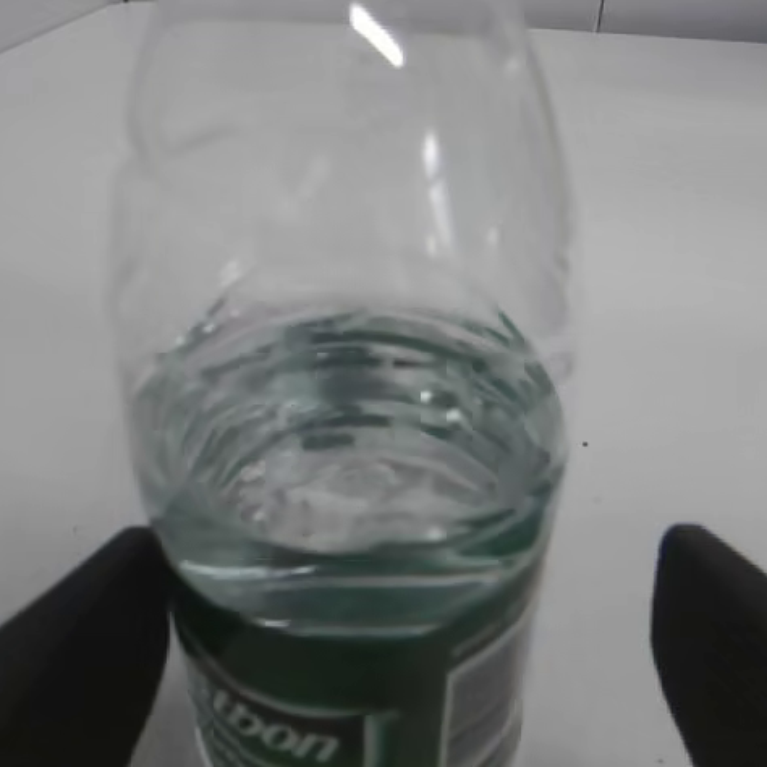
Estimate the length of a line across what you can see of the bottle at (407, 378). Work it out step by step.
Actual size: about 14.8 cm
Endpoints: (122, 378), (565, 378)
Size in the image = 565 - 122 = 443 px
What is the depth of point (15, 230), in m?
0.347
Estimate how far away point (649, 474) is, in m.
0.233
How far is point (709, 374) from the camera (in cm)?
27.1
